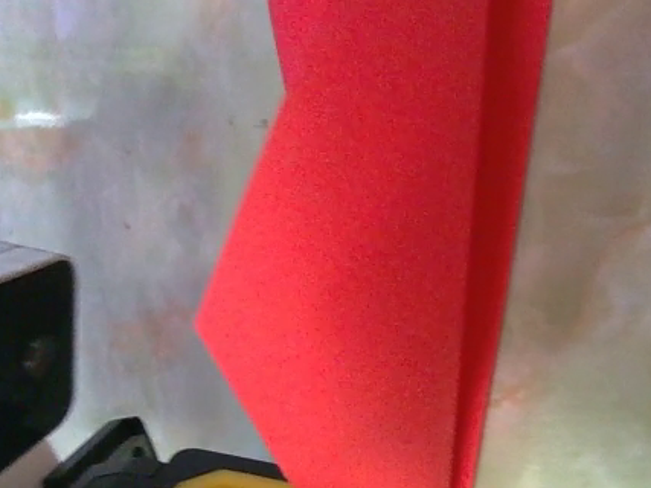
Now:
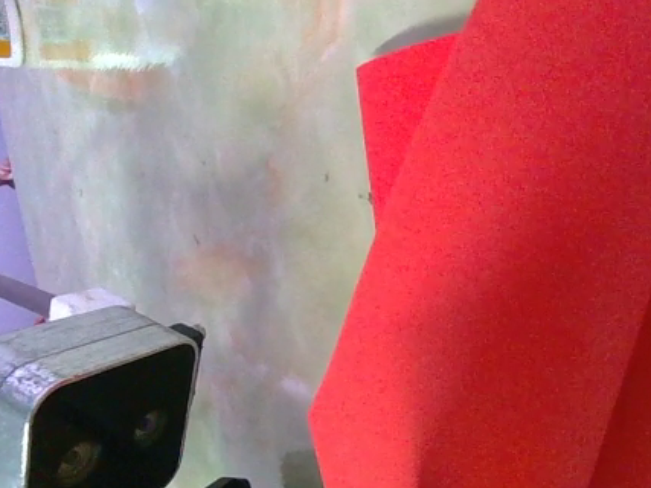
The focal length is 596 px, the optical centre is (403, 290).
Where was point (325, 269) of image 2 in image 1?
[237, 200]
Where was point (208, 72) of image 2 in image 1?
[126, 70]
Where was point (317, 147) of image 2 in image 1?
[221, 100]
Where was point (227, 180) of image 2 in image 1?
[150, 159]
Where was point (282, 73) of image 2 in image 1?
[188, 50]
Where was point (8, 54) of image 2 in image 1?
out of view
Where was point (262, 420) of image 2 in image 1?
[199, 370]
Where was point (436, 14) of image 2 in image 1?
out of view
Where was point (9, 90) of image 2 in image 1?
out of view
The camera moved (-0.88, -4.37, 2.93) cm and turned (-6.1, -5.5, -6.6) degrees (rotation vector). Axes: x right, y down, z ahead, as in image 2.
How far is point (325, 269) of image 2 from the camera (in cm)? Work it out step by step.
In image 1: (237, 200)
Lens distortion: small
Corrected for the turn = (237, 200) rotated by (6.1, 5.5, 6.6) degrees = (309, 121)
Shift in y = 121 - 269 = -148 px
Pixels from centre = 121 - 290 = -169 px
Depth = (focal length * move down - pixels from centre * move ahead) / shift = (596 * (-4.37) - (-169) * 2.93) / (-148) = (-2604.52 - (-495.17)) / (-148) = -2109.35 / (-148) = 14.3 cm
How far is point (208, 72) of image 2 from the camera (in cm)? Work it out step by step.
In image 1: (126, 70)
Lens distortion: small
Corrected for the turn = (126, 70) rotated by (6.1, 5.5, 6.6) degrees = (212, -23)
Shift in y = -23 - 72 = -95 px
Pixels from centre = -23 - 290 = -313 px
Depth = (focal length * move down - pixels from centre * move ahead) / shift = (596 * (-4.37) - (-313) * 2.93) / (-95) = (-2604.52 - (-917.09)) / (-95) = -1687.43 / (-95) = 17.8 cm
